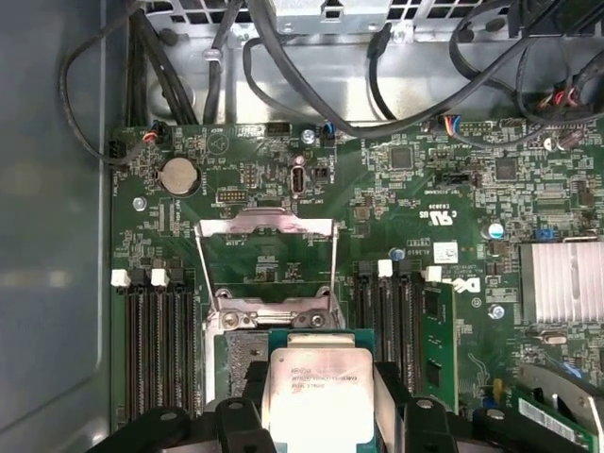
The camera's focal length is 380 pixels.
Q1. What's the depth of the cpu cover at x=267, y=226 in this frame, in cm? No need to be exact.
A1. 20 cm

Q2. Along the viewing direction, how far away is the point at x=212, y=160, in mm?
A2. 209 mm

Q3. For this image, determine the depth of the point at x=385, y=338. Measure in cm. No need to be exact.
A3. 20 cm

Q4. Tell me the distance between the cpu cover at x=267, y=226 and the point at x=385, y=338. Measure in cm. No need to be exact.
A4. 9 cm

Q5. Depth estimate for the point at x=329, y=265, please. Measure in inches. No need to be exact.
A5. 8 in

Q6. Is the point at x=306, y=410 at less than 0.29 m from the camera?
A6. Yes

